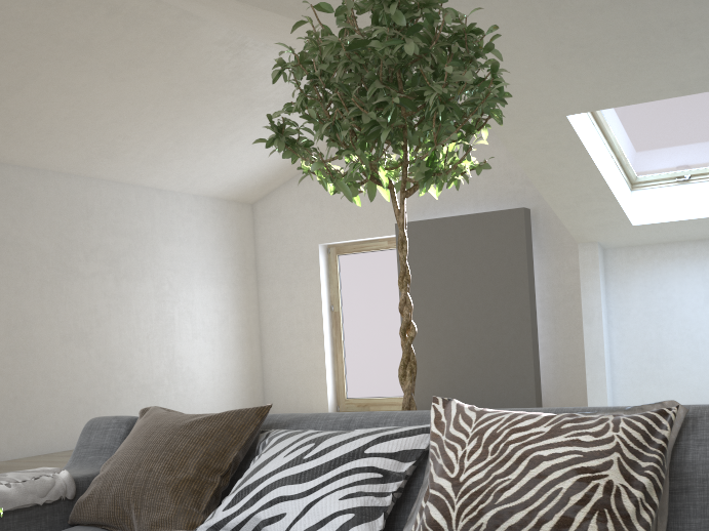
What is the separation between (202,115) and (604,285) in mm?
4362

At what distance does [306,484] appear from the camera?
6.94 feet

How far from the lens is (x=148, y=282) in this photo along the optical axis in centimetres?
1042

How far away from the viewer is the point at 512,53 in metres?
6.23

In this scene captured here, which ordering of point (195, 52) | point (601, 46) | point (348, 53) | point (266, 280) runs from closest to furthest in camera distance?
1. point (348, 53)
2. point (601, 46)
3. point (195, 52)
4. point (266, 280)

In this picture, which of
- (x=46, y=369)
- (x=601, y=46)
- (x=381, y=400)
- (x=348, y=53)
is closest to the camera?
(x=348, y=53)

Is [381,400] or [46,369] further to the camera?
[381,400]

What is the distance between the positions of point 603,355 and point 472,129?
609 centimetres

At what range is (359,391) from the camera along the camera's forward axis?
37.3ft

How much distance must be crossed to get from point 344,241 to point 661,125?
4870mm

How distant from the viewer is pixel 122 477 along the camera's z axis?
248cm

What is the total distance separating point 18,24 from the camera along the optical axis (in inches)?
288

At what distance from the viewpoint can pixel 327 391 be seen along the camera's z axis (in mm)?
11388

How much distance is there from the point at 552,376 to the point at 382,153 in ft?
24.7

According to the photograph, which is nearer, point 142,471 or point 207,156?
point 142,471

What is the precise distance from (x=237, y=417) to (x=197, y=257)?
881 cm

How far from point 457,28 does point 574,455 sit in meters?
1.66

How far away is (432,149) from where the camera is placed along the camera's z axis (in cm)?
269

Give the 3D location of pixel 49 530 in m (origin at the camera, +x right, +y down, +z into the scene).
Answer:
(-0.84, 0.73, 2.58)

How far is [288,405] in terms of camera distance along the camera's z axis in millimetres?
11687

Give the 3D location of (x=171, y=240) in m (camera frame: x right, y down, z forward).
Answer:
(-2.07, -0.27, 10.80)

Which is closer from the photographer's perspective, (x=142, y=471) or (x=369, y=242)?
(x=142, y=471)

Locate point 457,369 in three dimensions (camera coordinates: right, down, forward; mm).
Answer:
(1142, 1162, 10080)
